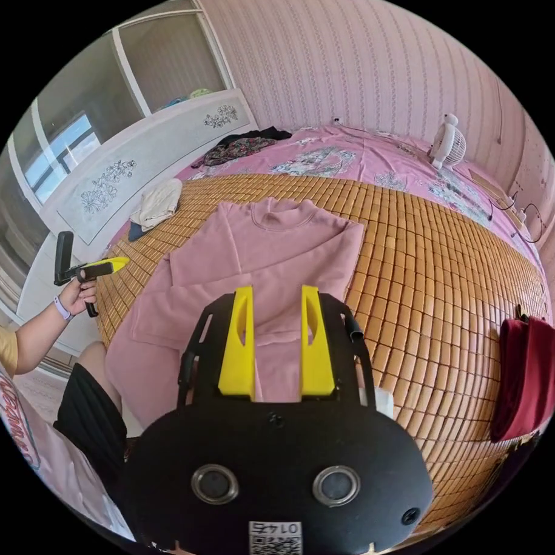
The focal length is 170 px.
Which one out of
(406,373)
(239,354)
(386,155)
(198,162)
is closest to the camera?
(239,354)

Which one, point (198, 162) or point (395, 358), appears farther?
point (198, 162)

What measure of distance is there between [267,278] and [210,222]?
0.835 feet

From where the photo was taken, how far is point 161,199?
612 millimetres

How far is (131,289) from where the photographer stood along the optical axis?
414 mm

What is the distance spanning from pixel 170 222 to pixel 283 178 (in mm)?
462

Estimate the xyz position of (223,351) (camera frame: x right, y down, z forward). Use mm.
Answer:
(-25, 33, 70)

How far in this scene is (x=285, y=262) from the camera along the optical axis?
32.3 cm

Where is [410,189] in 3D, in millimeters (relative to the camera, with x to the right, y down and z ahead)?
(431, -294, 412)

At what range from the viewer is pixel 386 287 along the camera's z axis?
262 mm

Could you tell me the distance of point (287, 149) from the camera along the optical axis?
77.2 centimetres

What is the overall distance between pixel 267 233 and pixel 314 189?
0.237m

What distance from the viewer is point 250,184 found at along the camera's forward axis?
587mm

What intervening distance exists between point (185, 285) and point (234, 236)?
161 mm

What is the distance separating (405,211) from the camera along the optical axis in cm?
35.6

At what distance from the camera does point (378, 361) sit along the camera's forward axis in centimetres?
20.1

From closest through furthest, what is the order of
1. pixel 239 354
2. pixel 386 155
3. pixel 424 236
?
pixel 239 354 → pixel 424 236 → pixel 386 155

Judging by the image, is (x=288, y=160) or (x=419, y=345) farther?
(x=288, y=160)

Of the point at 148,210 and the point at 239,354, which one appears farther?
the point at 148,210

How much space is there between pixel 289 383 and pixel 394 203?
496 mm

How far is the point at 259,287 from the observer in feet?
1.001

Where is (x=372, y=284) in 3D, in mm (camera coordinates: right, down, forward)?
(166, 11, 272)

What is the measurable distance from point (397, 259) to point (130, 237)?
3.028 feet
